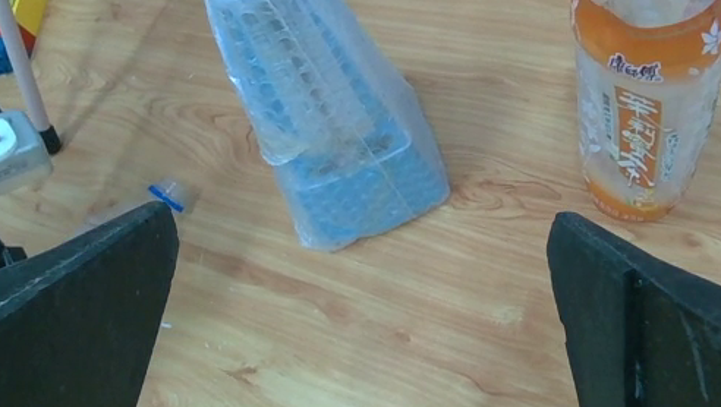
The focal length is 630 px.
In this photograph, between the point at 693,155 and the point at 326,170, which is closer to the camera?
the point at 693,155

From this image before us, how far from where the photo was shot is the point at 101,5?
0.636 m

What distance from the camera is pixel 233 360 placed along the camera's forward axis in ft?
1.431

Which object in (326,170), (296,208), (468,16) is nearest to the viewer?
(326,170)

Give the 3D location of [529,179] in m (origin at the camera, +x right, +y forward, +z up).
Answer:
(0.112, 0.413, 0.016)

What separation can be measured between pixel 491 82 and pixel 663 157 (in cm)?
16.9

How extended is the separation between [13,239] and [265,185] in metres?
0.236

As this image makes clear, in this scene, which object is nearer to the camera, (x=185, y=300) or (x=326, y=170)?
(x=326, y=170)

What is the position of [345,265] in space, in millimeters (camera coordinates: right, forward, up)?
(-10, 434, -41)

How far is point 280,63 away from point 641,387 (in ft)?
0.811

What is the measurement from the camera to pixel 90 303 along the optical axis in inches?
4.37

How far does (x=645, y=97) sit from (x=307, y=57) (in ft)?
0.516

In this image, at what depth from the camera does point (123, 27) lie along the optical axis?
2.002 ft

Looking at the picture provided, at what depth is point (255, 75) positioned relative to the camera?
0.313m

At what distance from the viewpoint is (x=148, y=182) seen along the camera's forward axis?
52.2cm

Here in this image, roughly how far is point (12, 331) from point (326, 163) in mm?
279

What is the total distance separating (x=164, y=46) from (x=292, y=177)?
0.283 m

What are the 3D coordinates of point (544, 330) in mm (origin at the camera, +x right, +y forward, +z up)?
(109, 375, -74)

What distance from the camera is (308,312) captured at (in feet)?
1.411

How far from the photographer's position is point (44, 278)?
0.100 metres

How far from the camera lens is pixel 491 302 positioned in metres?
0.392

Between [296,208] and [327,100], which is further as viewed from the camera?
[296,208]

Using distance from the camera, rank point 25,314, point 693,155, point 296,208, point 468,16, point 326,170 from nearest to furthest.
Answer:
point 25,314 → point 693,155 → point 326,170 → point 296,208 → point 468,16
